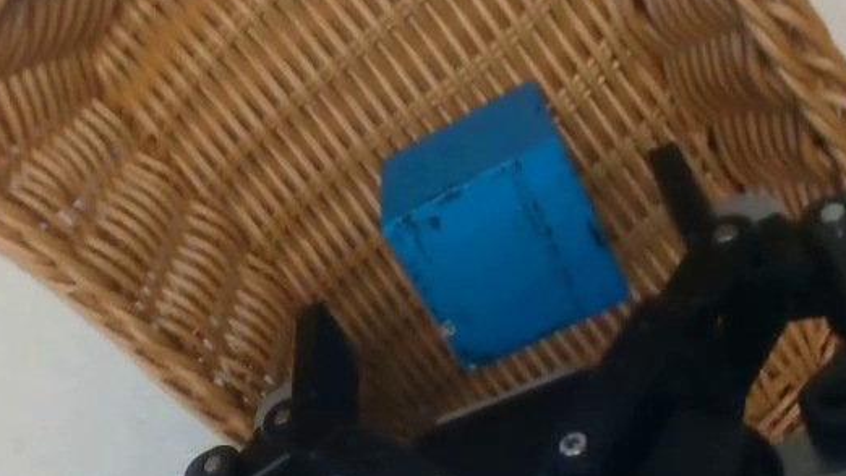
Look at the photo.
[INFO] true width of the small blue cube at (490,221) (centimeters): 4.8
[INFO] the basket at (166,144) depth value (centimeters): 29.4
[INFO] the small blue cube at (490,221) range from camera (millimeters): 247
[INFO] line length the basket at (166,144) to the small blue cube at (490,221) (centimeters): 10.6
